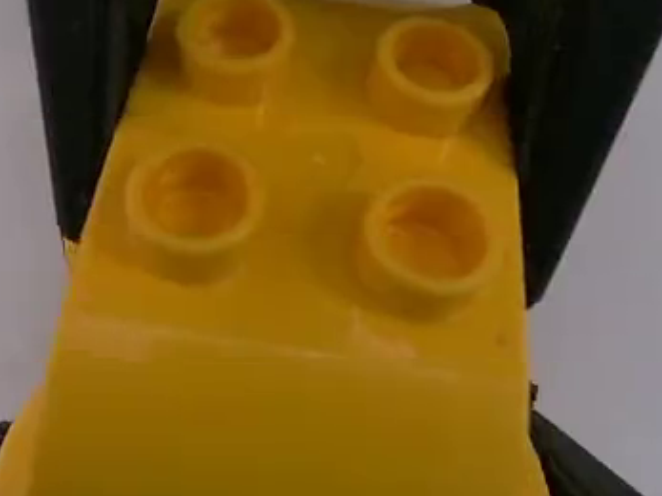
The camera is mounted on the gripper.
Before approaching the yellow studded toy car at (283, 447), the arm must first move 0.1 centimeters to the right and 3.5 centimeters up.
The distance from the camera to the yellow studded toy car at (283, 447) comes out to 5.0 centimeters.
